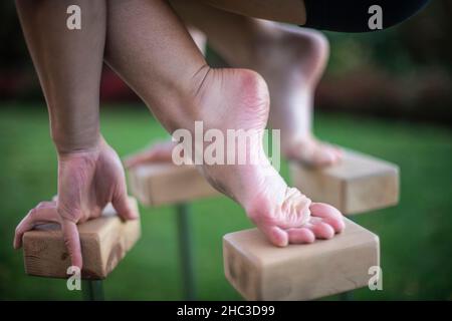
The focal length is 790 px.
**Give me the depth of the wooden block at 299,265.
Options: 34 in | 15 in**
34 in

